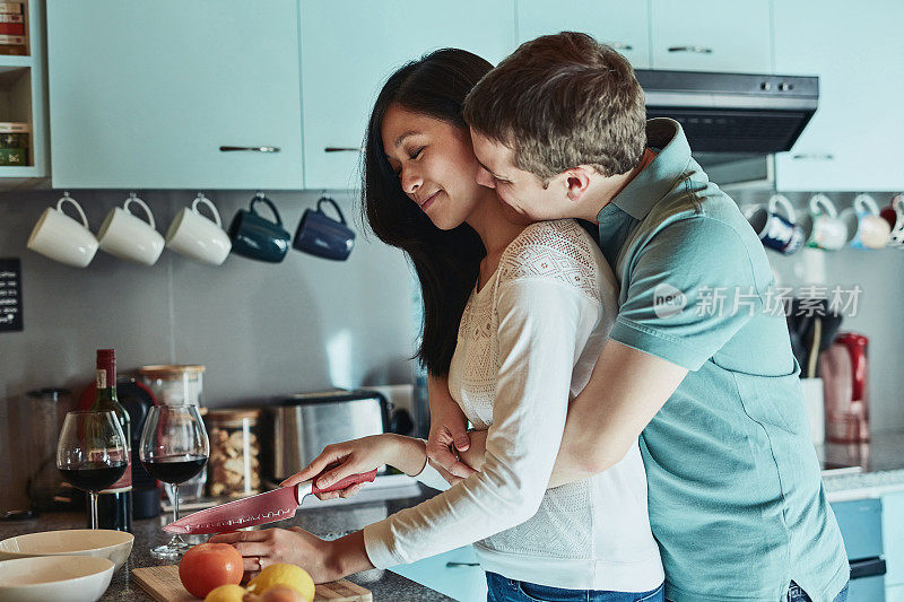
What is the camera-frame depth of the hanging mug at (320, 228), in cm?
228.5
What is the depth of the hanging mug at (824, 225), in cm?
274.6
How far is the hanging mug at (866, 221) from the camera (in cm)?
276.6
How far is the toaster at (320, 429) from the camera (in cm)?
221.9
